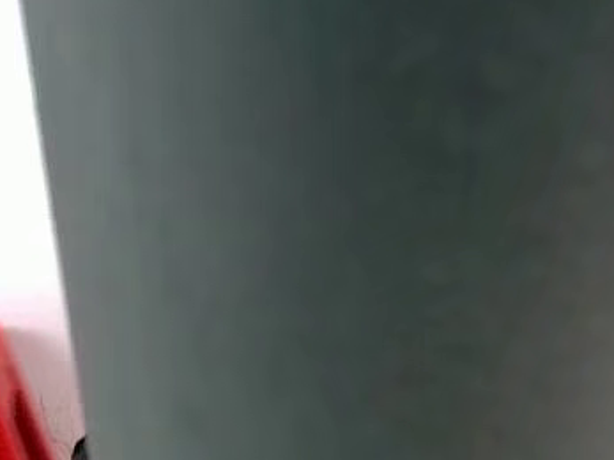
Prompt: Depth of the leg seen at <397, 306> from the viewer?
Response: 0.051 m

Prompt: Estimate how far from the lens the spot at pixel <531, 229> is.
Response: 0.051 m

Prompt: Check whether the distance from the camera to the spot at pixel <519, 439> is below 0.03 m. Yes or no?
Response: No

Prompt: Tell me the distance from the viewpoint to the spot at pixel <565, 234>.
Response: 0.051 m

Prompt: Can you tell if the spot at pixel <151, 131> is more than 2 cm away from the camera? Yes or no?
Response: Yes

